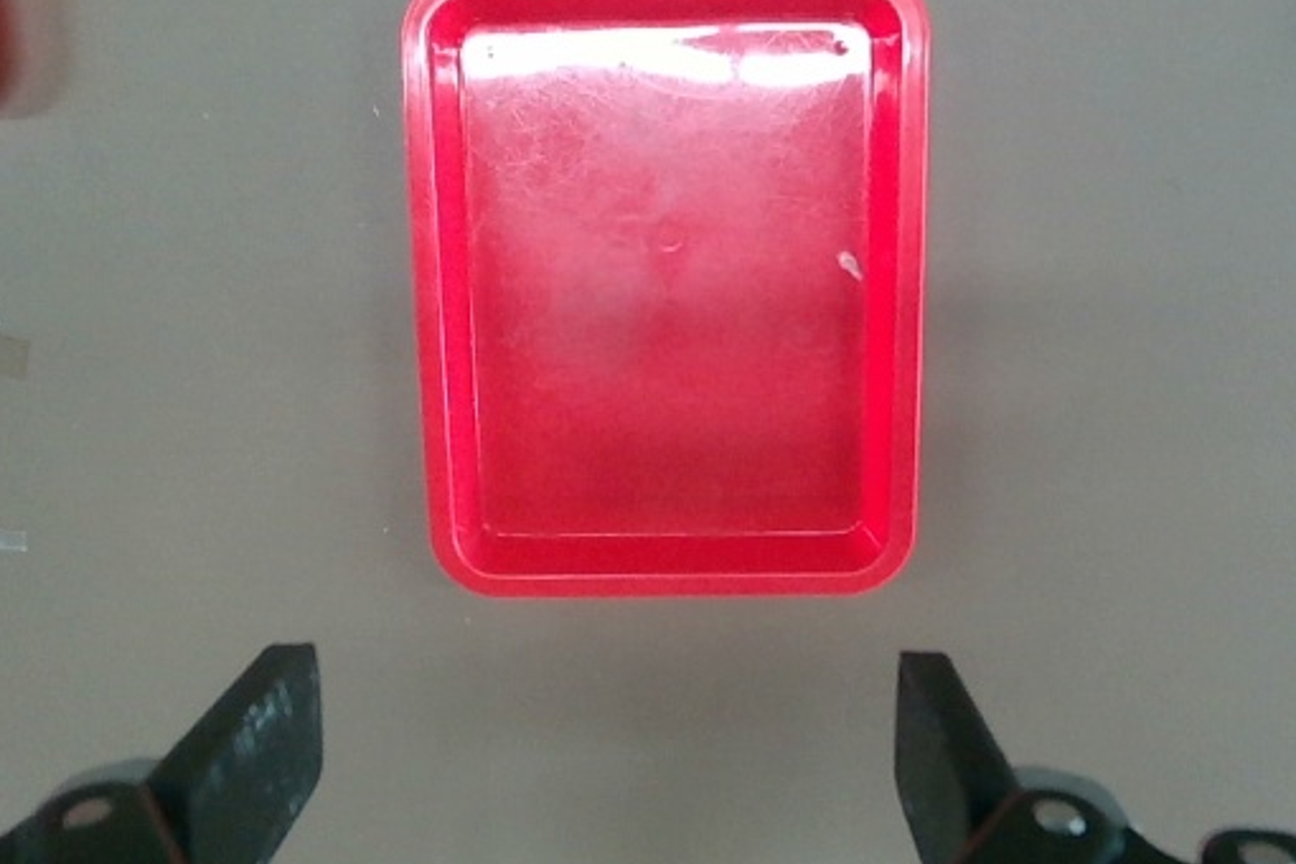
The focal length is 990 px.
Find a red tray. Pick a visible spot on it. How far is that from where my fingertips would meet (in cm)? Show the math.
Where the fingertips would meet: pixel (620, 675), depth ≈ 16.4 cm
Red tray: pixel (669, 158), depth ≈ 52.8 cm
Ahead = object depth - fingertip depth = 52.8 - 16.4 = 36.4 cm
Right of the fingertips ≈ 0.2 cm
Down from the fingertips ≈ -14.4 cm
Total distance = sqrt(ahead^2 + right^2 + down^2) = sqrt(36.4^2 + 0.2^2 + (-14.4)^2) = 39.1 cm
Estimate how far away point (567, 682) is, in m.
0.582
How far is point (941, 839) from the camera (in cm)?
12.3
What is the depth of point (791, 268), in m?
0.538
